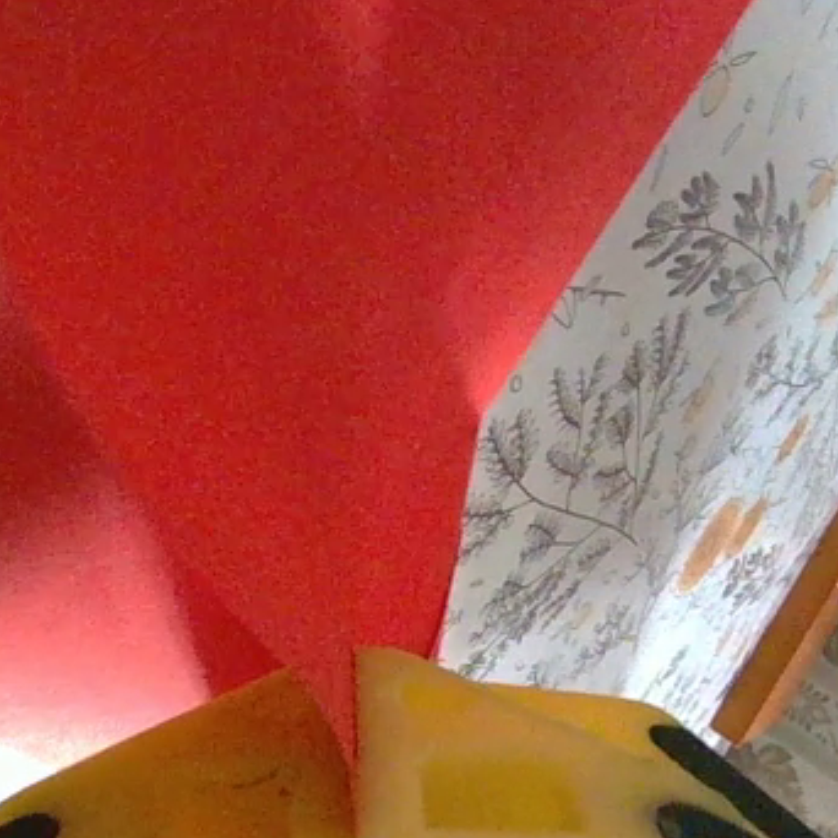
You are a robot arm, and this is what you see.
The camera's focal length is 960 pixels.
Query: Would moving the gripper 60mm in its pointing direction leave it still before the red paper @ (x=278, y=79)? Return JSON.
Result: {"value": false}
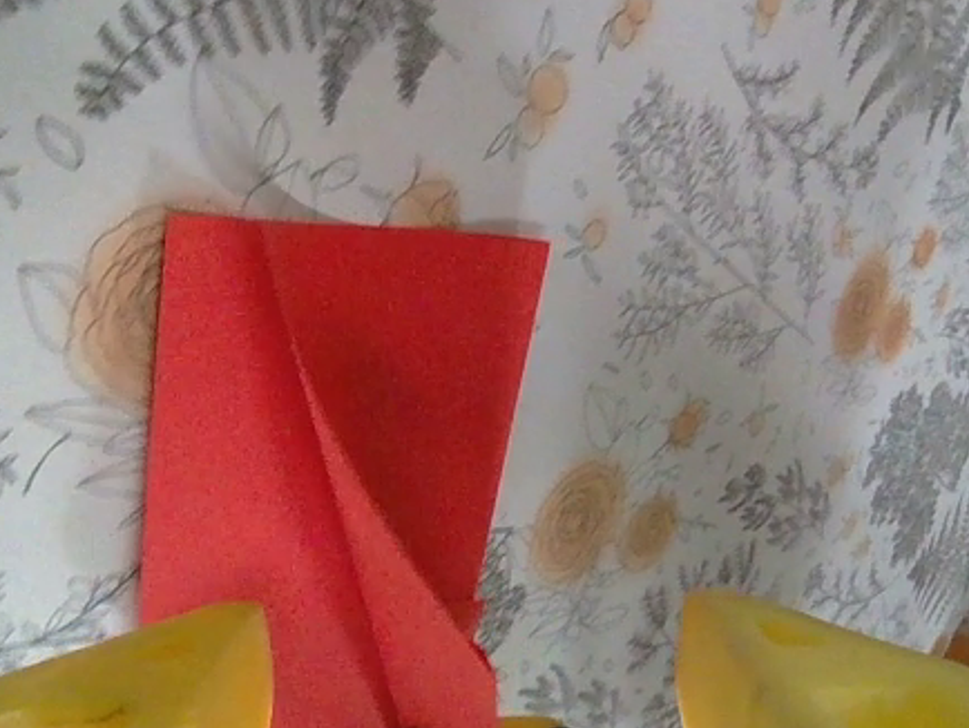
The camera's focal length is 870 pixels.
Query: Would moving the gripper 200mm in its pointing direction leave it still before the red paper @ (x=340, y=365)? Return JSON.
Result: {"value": false}
